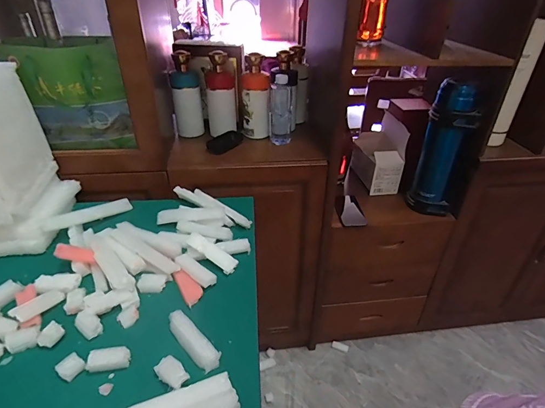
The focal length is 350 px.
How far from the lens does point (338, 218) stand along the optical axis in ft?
3.275

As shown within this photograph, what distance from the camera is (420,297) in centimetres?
117.0

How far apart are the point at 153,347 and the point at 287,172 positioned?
514mm

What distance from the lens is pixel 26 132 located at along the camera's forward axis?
68.5 centimetres

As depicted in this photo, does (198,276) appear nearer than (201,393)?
No

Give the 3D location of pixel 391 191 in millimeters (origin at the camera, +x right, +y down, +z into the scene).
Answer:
(391, -40, 1117)

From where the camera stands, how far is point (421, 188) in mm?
1024

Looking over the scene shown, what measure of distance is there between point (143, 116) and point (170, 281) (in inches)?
14.45

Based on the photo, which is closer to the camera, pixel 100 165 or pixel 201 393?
pixel 201 393

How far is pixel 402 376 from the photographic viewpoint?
3.856ft

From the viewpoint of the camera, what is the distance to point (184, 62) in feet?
2.885

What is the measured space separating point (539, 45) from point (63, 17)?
1406 mm

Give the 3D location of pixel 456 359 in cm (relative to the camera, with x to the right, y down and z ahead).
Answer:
(64.9, 54.8, 118.9)

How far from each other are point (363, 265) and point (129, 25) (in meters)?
0.867

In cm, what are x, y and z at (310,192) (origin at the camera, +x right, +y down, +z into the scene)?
(10.2, -3.1, 91.2)

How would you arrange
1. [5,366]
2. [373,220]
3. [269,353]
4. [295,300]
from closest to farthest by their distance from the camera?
[5,366] < [373,220] < [295,300] < [269,353]

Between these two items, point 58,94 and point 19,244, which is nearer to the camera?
point 19,244

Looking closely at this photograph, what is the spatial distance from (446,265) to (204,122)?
911 millimetres

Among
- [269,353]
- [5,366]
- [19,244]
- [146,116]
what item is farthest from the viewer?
[269,353]

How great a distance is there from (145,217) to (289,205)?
14.57 inches

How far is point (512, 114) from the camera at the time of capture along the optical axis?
916 millimetres

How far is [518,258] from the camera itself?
1124mm

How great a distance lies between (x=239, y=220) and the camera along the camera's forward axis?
723 millimetres
